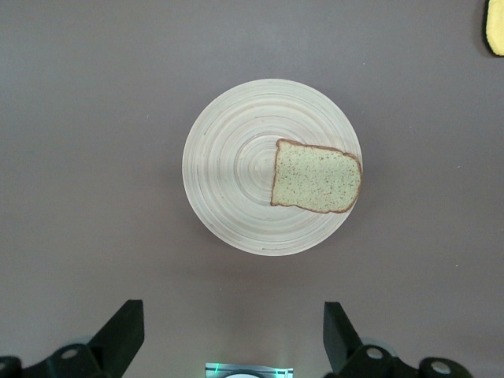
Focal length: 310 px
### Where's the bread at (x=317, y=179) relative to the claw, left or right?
Right.

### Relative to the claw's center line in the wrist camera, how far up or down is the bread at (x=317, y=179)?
Up by 5.4 cm.

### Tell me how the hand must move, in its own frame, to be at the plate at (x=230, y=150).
Left by 3.2 cm; up by 10.3 cm; forward by 37.0 cm.

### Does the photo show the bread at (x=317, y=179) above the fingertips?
Yes.

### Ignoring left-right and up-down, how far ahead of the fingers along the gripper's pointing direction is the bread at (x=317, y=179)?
Approx. 34.0 cm.

